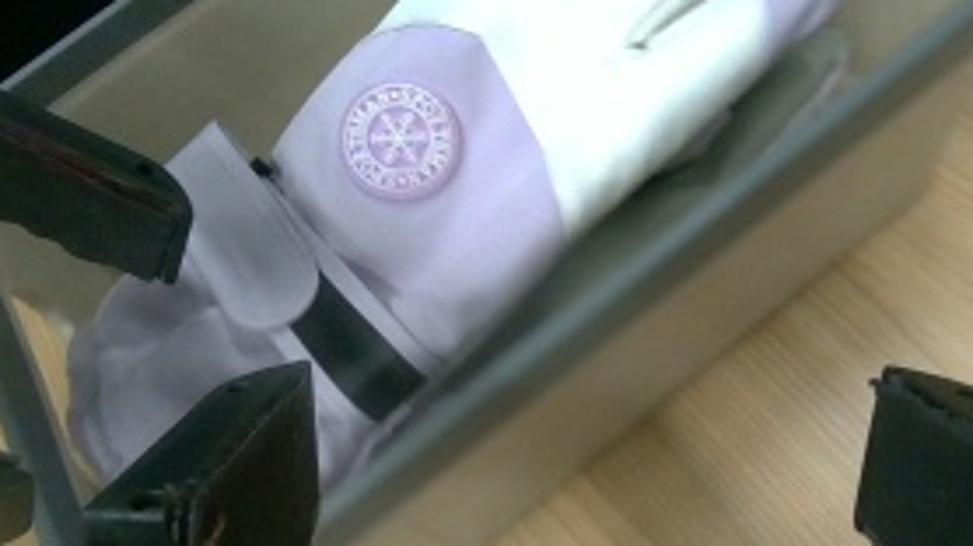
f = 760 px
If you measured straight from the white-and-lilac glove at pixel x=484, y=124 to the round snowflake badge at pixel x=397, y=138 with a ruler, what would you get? ~22 mm
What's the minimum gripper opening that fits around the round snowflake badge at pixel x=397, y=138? ~29 mm
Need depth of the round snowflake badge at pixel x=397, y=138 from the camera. ~189 mm
